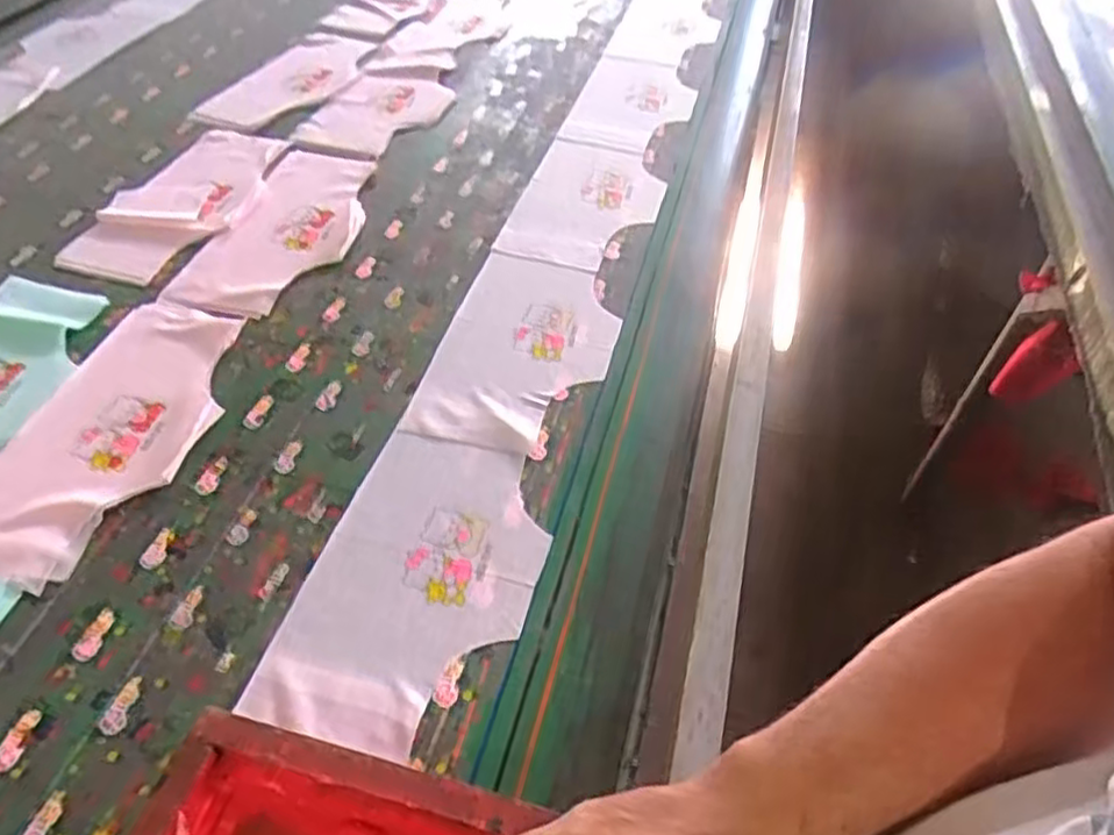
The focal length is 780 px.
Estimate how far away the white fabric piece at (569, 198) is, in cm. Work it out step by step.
Edges: (524, 190), (654, 222)
Real size ≈ 16.4 cm
Apparent size = √((654 − 524)² + (222 − 190)²) = 134 px
Distance = focal length × real size ÷ apparent size = 780 × 16.4 ÷ 134 = 95.5 cm
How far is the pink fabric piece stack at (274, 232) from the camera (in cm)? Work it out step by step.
Edges: (158, 298), (374, 164)
Real size ≈ 29.0 cm
Apparent size = √((374 − 158)² + (298 − 164)²) = 254 px
Distance = focal length × real size ÷ apparent size = 780 × 29.0 ÷ 254 = 89.1 cm
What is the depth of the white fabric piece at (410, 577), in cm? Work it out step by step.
Edges: (501, 452), (338, 745)
Real size ≈ 25.3 cm
Apparent size = √((501 − 338)² + (745 − 452)²) = 335 px
Distance = focal length × real size ÷ apparent size = 780 × 25.3 ÷ 335 = 58.9 cm
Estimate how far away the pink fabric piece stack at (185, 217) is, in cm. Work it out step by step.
Edges: (83, 274), (272, 138)
Real size ≈ 27.6 cm
Apparent size = √((272 − 83)² + (274 − 138)²) = 233 px
Distance = focal length × real size ÷ apparent size = 780 × 27.6 ÷ 233 = 92.4 cm
